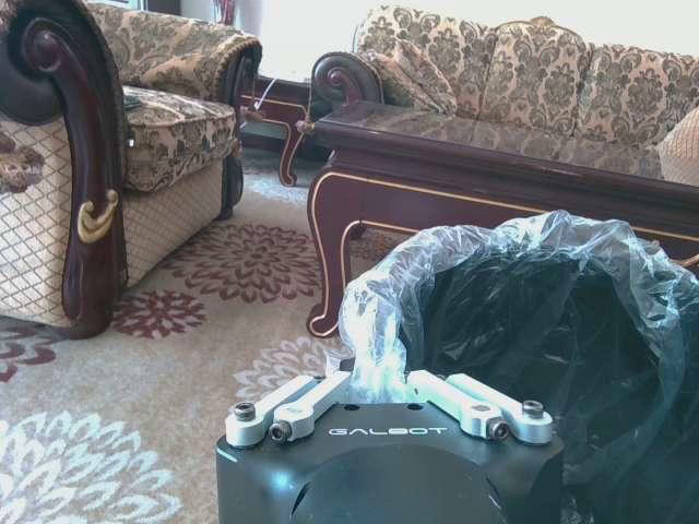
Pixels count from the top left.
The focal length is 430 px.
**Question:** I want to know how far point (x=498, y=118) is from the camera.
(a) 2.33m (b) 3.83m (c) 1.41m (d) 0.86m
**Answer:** (a) 2.33m

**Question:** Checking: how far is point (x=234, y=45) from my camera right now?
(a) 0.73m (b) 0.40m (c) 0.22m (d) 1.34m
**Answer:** (d) 1.34m

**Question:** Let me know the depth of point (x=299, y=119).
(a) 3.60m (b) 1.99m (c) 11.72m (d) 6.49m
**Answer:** (b) 1.99m

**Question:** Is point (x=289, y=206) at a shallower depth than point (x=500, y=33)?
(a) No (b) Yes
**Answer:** (b) Yes

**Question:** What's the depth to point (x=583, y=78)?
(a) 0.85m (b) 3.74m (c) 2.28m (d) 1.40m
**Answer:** (c) 2.28m

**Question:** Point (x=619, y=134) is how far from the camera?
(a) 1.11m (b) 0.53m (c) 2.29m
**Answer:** (c) 2.29m

